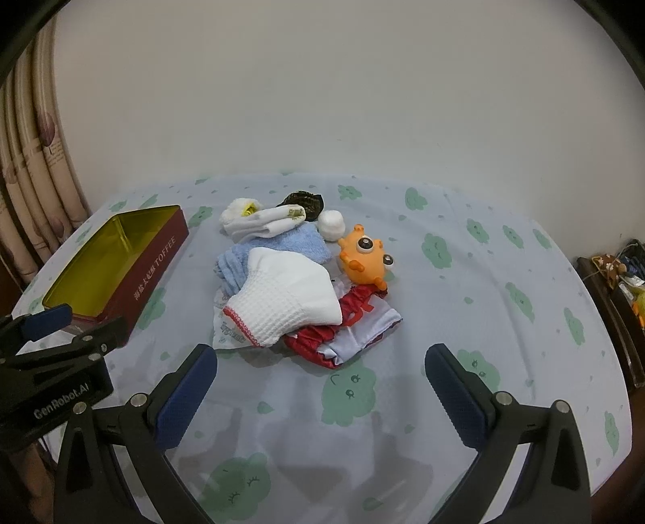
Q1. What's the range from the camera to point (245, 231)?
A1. ~9.8 in.

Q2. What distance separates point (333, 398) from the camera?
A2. ~7.4 in.

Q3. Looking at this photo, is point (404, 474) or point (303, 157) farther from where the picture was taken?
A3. Point (303, 157).

